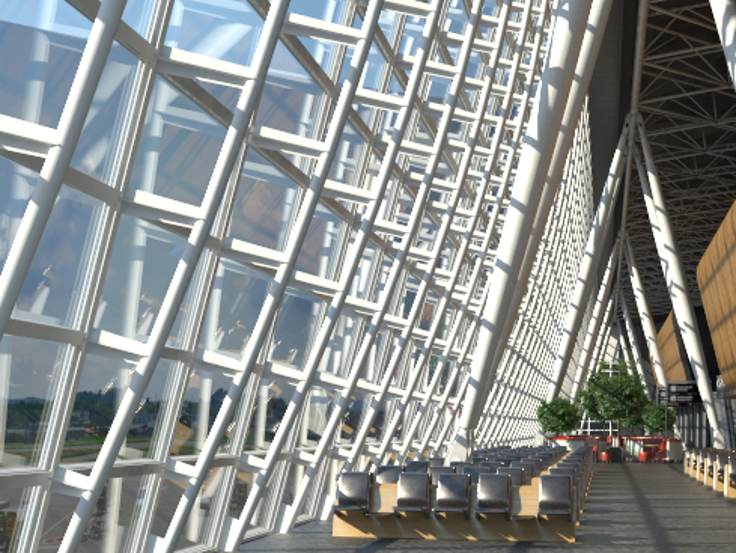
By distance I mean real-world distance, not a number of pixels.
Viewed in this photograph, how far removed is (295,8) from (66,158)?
6691 mm

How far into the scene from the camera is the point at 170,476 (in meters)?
12.9

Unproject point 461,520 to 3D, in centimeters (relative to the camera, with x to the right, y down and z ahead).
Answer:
(125, 325, 1748)

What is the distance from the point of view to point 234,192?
13052mm

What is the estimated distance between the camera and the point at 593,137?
193ft

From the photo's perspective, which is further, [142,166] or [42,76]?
[142,166]

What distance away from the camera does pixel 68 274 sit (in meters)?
9.94

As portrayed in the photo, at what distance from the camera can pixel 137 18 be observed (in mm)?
10162

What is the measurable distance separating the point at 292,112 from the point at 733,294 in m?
30.3

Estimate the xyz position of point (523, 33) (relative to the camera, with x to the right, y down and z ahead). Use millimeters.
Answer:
(2696, -4165, 23737)

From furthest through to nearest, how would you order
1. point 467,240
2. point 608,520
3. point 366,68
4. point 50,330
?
1. point 467,240
2. point 608,520
3. point 366,68
4. point 50,330

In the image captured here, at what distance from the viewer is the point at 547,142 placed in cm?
2439

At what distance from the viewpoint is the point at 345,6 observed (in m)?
15.7

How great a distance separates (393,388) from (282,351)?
7.12m

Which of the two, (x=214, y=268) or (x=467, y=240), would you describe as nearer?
(x=214, y=268)

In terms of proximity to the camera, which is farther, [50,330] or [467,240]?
[467,240]

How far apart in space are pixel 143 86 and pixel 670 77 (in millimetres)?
50898

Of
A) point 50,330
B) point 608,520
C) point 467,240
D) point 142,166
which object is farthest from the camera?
point 467,240

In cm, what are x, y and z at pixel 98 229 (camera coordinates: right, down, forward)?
(-207, -35, 1030)

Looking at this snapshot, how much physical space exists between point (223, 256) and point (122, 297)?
82.3 inches

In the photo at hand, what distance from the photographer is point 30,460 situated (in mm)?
9997

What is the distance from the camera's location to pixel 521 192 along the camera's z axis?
24.6m

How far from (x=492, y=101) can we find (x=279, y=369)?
1480cm
